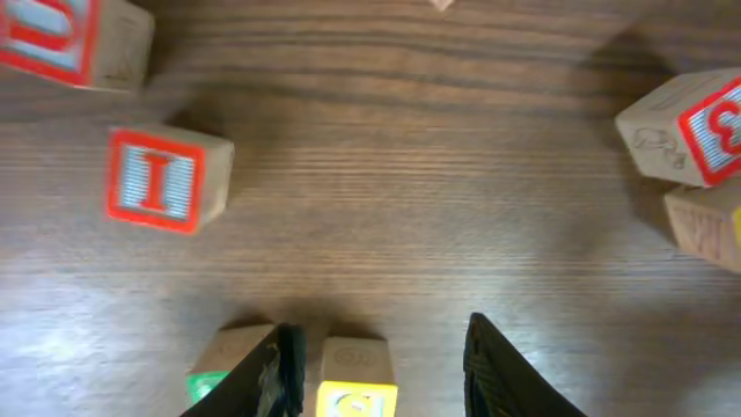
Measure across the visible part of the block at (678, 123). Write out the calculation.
Actual span: about 4.1 cm
Opposite edges: (678, 77), (678, 182)
Span in the image = 182 - 77 = 105 px
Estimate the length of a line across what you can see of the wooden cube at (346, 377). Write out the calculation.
Actual span: about 2.8 cm
Opposite edges: (322, 377), (393, 377)
Span in the image = 393 - 322 = 71 px
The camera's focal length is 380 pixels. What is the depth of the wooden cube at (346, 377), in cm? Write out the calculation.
Depth = focal length * actual span / span in the image = 380 * 2.8 / 71 = 15.0 cm
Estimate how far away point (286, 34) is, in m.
0.141
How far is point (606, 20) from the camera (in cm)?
14.5
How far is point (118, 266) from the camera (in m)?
0.160
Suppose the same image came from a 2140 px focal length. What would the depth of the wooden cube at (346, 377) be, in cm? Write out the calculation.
Depth = focal length * actual span / span in the image = 2140 * 2.8 / 71 = 84.4 cm
